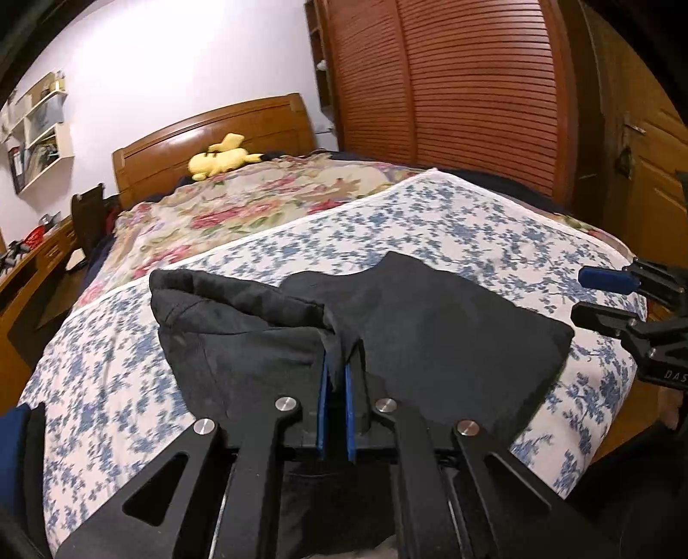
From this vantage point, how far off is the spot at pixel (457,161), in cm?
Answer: ~87.2 cm
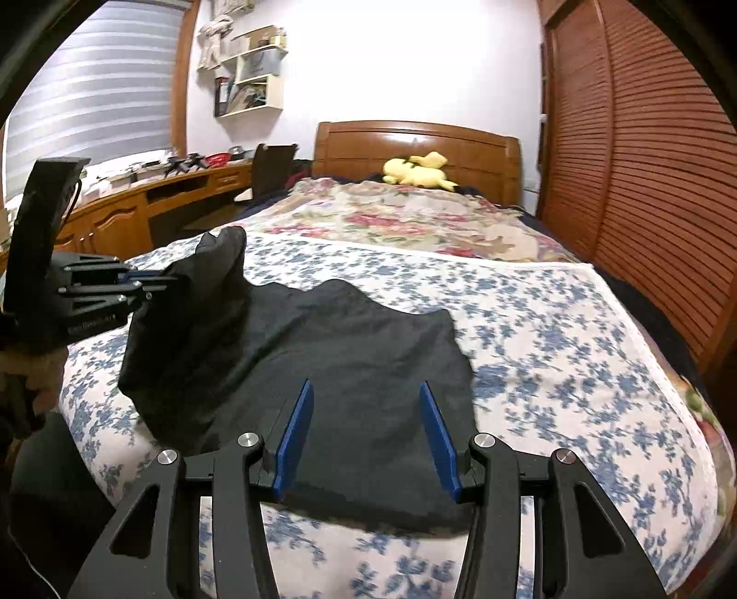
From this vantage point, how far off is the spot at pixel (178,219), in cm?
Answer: ~133.5 cm
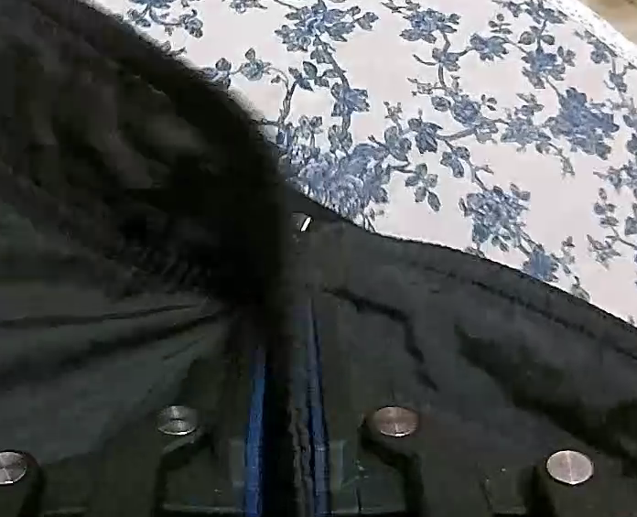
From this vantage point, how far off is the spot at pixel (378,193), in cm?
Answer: ~25.4 cm
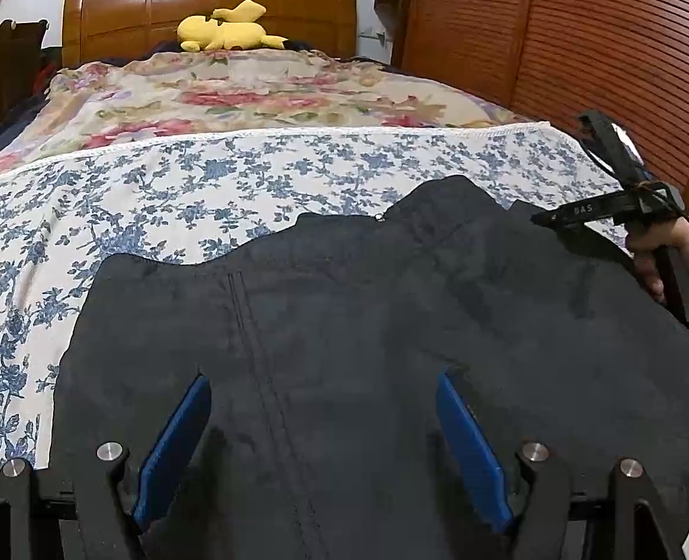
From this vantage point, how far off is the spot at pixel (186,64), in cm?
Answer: ~109.6 cm
